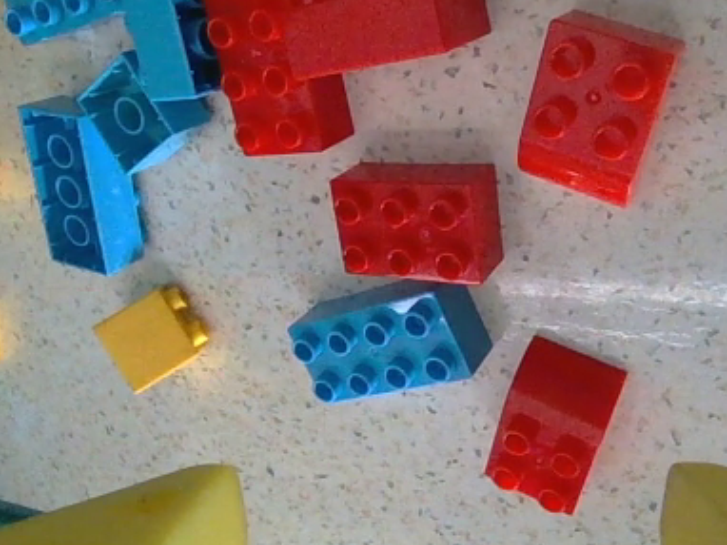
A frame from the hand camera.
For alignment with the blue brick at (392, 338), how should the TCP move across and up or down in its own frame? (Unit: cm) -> 1.7 centimeters to the left, 6.9 centimeters down.
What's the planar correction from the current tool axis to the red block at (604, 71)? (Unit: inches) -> 1.5 inches to the right, 1.0 inches up.
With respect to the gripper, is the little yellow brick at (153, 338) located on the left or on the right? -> Left.
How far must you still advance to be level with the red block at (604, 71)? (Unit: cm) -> 11.2 centimeters.
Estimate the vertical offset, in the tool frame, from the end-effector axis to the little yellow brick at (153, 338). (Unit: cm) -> 9.8 centimeters down.
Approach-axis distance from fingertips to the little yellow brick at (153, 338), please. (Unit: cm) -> 17.4 centimeters.
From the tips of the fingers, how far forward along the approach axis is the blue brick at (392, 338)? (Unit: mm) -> 133 millimeters.
